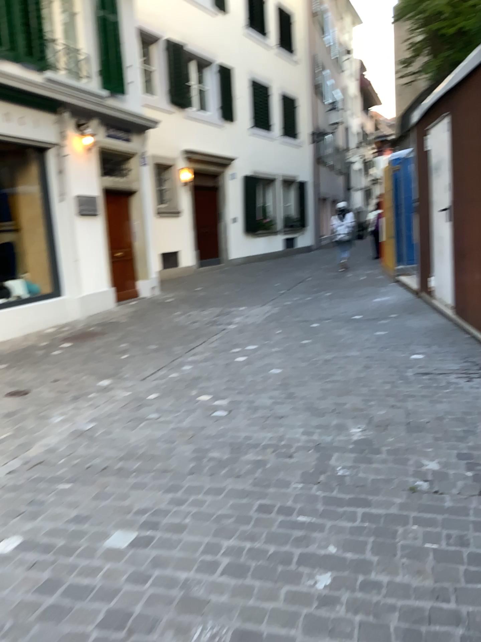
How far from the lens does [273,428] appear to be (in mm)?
3293

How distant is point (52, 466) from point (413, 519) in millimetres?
1940

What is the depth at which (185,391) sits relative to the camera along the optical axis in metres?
4.22

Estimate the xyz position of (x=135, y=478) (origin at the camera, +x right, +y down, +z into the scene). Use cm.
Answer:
(-54, 85, 277)

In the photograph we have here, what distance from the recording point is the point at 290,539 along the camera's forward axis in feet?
6.97

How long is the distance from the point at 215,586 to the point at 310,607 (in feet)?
1.13

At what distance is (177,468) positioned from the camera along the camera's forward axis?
285 centimetres

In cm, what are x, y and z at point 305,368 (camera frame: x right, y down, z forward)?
(56, 46, 453)

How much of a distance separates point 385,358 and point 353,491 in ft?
7.56

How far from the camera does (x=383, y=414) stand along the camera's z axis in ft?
11.0

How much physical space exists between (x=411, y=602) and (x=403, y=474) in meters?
0.88

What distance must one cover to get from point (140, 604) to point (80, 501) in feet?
2.88

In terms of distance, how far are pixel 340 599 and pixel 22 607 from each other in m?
1.09

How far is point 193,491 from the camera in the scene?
8.49ft

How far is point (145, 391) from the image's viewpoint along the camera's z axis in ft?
14.1

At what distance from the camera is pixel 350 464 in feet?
8.93

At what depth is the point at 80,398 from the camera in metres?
4.20

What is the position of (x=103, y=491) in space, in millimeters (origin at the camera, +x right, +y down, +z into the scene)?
(-678, 880, 2662)
